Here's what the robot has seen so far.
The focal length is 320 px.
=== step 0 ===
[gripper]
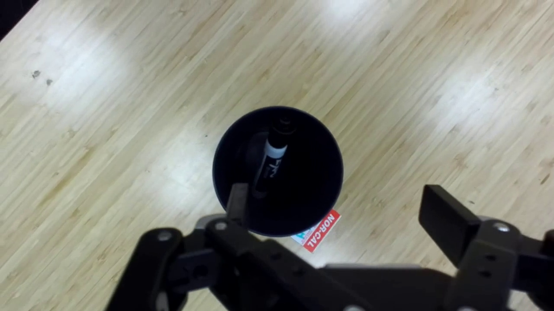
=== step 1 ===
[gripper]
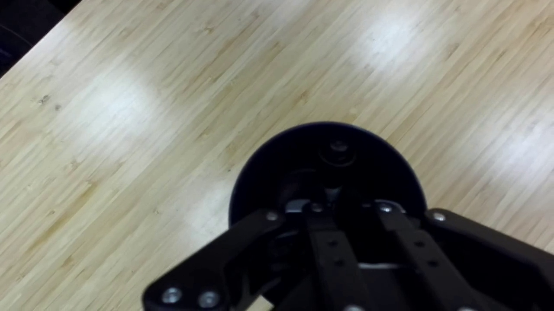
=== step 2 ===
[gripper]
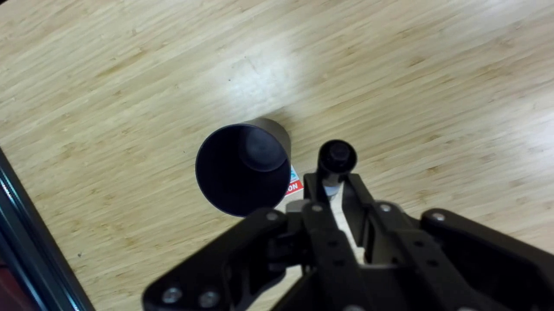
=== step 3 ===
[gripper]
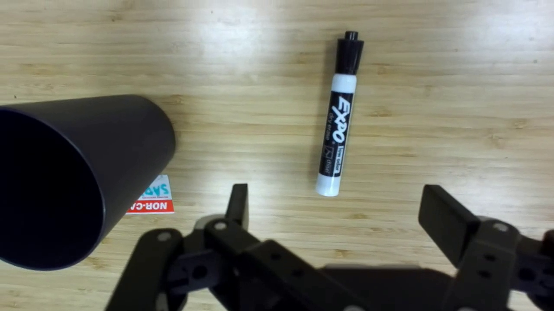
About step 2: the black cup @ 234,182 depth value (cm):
35.1
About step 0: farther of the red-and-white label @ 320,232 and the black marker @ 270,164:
red-and-white label
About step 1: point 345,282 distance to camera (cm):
7.9
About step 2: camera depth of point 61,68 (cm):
40.8
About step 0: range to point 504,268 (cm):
8.7
